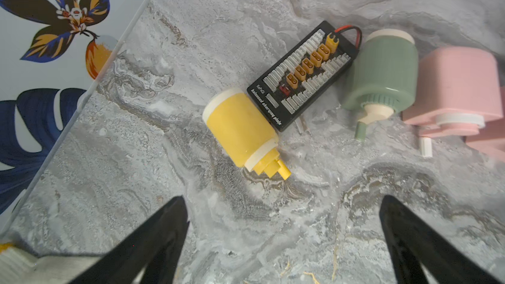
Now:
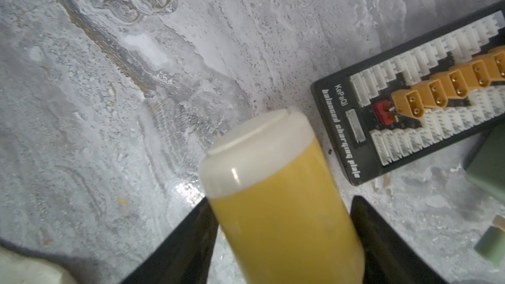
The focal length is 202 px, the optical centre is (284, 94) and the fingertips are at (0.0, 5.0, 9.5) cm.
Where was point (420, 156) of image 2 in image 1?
[311, 103]
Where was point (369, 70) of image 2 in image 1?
[270, 74]
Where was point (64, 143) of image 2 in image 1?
[121, 175]
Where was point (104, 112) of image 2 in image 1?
[142, 148]
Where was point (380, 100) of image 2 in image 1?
[280, 85]
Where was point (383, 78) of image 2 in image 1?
[279, 75]
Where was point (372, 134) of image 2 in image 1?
[281, 101]
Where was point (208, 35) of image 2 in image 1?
[192, 89]
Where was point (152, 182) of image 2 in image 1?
[175, 178]
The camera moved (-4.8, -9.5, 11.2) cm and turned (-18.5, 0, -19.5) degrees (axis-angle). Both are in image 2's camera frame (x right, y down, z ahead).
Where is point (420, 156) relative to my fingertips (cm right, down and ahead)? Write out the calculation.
In image 1: (311, 103)
Lens distortion: small
With the camera's turn undone = (311, 103) rotated by (18.5, 0, 19.5) degrees = (318, 47)
Shift in y = 47 - 156 = -109 px
Pixels from centre = 47 - 94 = -47 px
Depth = (focal length × move down - pixels from centre × move ahead) / shift = (202 × (-9.5) - (-47) × 11.2) / (-109) = (-1919 - (-526.4)) / (-109) = -1392.6 / (-109) = 12.8 cm
Right of the camera ≈ 8.7 cm
Down from the camera ≈ 3.7 cm
Offset = (right, down, depth) - fingertips = (8.7, 3.7, 12.8) - (0.0, 5.0, 9.5) = (8.7, -1.3, 3.3) cm
Between the fingers? no
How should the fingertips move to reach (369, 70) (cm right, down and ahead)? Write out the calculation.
In image 1: (270, 74)
Lens distortion: small
With the camera's turn undone = (270, 74) rotated by (18.5, 0, 19.5) degrees = (289, 1)
Shift in x = 289 - 369 = -80 px
Pixels from centre = 289 - 284 = 5 px
Depth = (focal length × move right - pixels from centre × move ahead) / shift = (202 × (-4.8) - 5 × 11.2) / (-80) = (-969.6 - 56) / (-80) = -1025.6 / (-80) = 12.8 cm
Right of the camera = (x - centre x) × depth / focal length = (369 - 284) × 12.8 / 202 = 5.4 cm
Down from the camera = (y - centre y) × depth / focal length = (70 - 94) × 12.8 / 202 = -1.5 cm
Offset = (right, down, depth) - fingertips = (5.4, -1.5, 12.8) - (0.0, 5.0, 9.5) = (5.4, -6.5, 3.3) cm
Between the fingers? no
